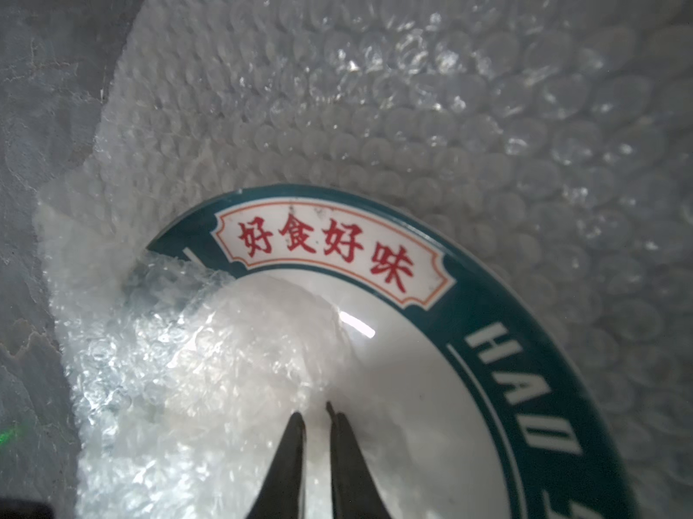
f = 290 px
Please compute the straight-line distance between the dinner plate seen at (416,404) and the bubble wrap seen at (416,112). Use cm. A rough figure will do. Don't use digits.
Answer: Eight centimetres.
Tell me how far into the scene the bubble wrap seen at (416,112) sits, measured from the camera. Use cm. A rough figure will do. Don't use digits.
Answer: Nine centimetres.
Range to the spot at (568,276), in cm? A rough figure will do. Don't use digits.
Answer: Eight centimetres.
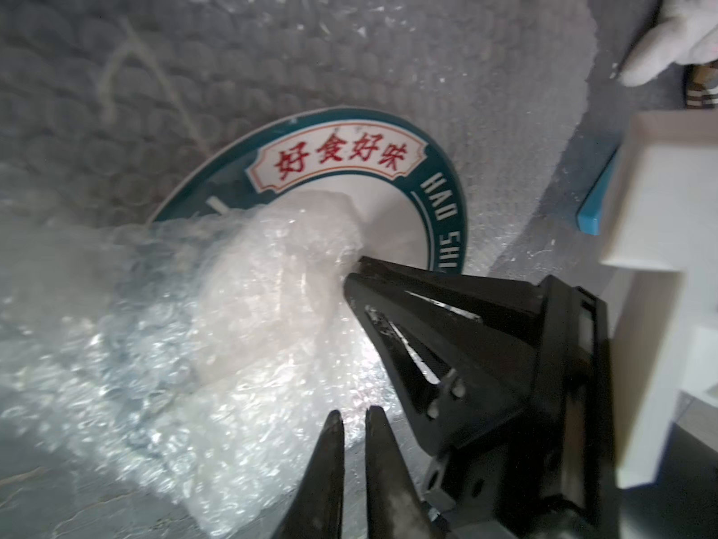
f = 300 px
Please compute the straight-line distance between the bubble wrap seen at (205,326) and the plate seen at (392,224). Use cm. A rough figure will do. Don't use digits.
Answer: Ten centimetres.
Tell me how far into the scene the plate seen at (392,224) sits, measured from the camera. Use cm. A rough figure will do. Don't use digits.
Answer: Sixteen centimetres.
Range to the bubble wrap seen at (205,326), in cm? A rough figure will do. Don't use digits.
Answer: Eleven centimetres.
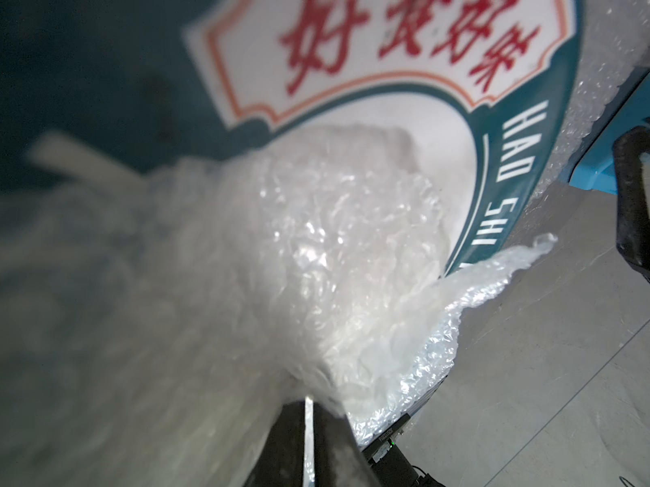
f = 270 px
Please compute the straight-line distance between the spot at (508,84) and the spot at (524,180). Use cm. A rough figure will do. Don't use digits.
Answer: Five centimetres.
Tell me how far into the scene the spot at (508,84) sits, measured from the camera. Use cm. A rough figure will do. Don't use digits.
Answer: Seven centimetres.
Range to the spot at (622,381), in cm? A rough figure will do. Don't use digits.
Answer: Fifty-five centimetres.
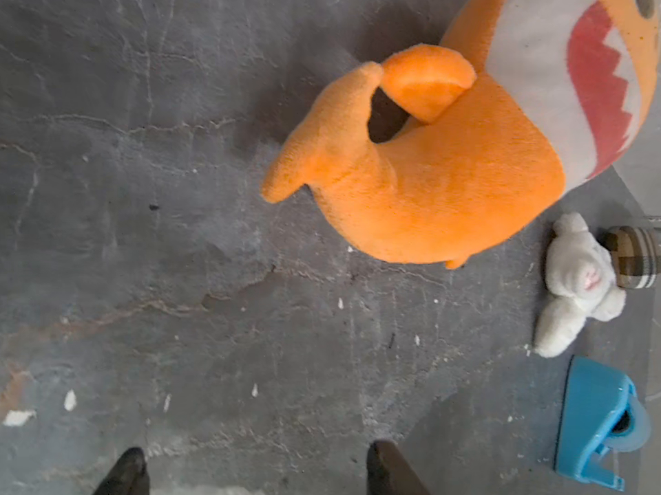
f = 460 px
Please compute the straight-line distance between the spot at (541,412) and the orange shark plush seen at (471,135). Use cm. A rough figure will do. Don't use digits.
Answer: Thirty centimetres.
Tell me how far into the scene the orange shark plush seen at (471,135) sits, measured from the camera. Use cm. A rough figure will do. Don't use digits.
Answer: Twenty centimetres.
Range to the spot at (541,412), in cm? A rough figure will do. Don't use digits.
Answer: Forty-two centimetres.
